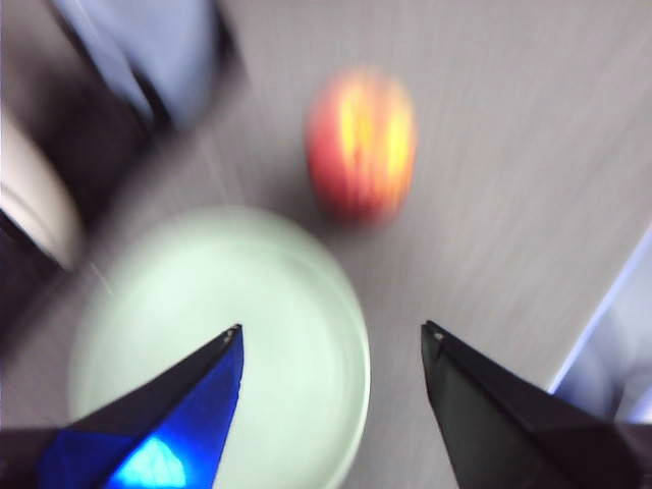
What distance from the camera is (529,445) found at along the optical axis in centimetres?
7.6

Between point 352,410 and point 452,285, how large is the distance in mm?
110

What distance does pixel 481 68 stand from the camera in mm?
372

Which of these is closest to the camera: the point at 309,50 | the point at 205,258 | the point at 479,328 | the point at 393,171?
the point at 393,171

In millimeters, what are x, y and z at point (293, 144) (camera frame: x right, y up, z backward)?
(-33, 84, -384)

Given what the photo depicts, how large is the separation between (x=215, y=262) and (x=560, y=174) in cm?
26.4

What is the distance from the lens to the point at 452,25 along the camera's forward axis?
0.385 m

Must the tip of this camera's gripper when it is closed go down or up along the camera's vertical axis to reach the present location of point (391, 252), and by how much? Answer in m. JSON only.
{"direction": "up", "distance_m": 0.024}

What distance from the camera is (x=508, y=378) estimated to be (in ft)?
0.316

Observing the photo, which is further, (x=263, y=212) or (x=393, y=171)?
(x=263, y=212)

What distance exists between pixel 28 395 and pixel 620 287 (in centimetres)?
44.6

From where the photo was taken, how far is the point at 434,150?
36.1 centimetres

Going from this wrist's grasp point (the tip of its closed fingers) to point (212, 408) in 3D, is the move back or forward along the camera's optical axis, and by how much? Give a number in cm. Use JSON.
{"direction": "back", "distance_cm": 1.8}

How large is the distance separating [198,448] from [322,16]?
15.66 inches

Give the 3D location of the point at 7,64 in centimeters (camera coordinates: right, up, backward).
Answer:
(-29.1, 16.1, -41.2)

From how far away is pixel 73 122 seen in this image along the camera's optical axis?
39.4cm

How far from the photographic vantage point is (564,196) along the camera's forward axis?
333mm

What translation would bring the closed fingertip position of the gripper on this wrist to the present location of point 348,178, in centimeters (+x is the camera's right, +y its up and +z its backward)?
(0.9, 7.2, -16.9)

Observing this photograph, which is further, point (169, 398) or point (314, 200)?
point (314, 200)

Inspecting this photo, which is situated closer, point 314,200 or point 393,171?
point 393,171

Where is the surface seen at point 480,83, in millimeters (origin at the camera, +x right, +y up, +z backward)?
(117, 129, -369)

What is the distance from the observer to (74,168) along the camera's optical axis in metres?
0.382

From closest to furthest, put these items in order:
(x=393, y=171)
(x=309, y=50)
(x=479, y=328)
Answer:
(x=393, y=171) → (x=479, y=328) → (x=309, y=50)

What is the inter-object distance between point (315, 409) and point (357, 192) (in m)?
0.148

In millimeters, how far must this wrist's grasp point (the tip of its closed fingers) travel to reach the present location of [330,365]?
202

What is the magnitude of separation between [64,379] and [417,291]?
10.94 inches

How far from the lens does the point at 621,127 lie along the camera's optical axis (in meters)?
0.339
